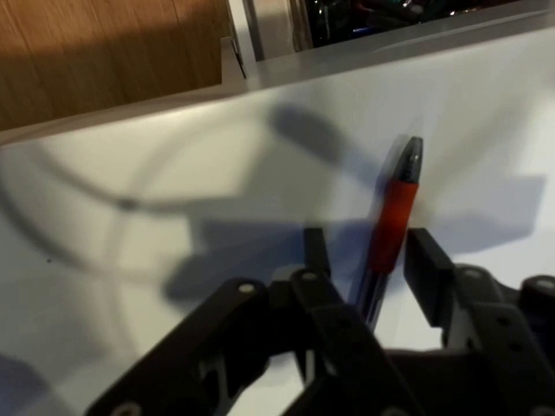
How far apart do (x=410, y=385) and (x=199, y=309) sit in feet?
0.180

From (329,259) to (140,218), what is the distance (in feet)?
0.249

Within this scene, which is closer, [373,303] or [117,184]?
[117,184]

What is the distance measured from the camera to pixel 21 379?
18.3 cm

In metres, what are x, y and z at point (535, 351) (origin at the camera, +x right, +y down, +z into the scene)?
(0.053, 0.029, 0.085)

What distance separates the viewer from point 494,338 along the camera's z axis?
3.53 inches

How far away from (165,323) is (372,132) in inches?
4.51

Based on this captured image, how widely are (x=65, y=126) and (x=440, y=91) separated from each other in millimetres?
132

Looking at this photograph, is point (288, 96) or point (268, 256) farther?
point (268, 256)

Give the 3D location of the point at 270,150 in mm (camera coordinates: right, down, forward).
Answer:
(-3, -21, 152)

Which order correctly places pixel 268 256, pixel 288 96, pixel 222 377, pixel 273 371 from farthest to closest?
1. pixel 273 371
2. pixel 268 256
3. pixel 288 96
4. pixel 222 377

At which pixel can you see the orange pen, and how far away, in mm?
(393, 225), 161 mm

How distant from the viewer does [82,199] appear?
15.2 cm

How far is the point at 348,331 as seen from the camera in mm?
94

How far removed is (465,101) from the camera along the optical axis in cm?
15.2

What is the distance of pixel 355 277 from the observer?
0.589 ft

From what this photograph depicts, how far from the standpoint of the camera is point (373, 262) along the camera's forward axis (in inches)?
6.68

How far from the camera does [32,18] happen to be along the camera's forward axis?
0.776m
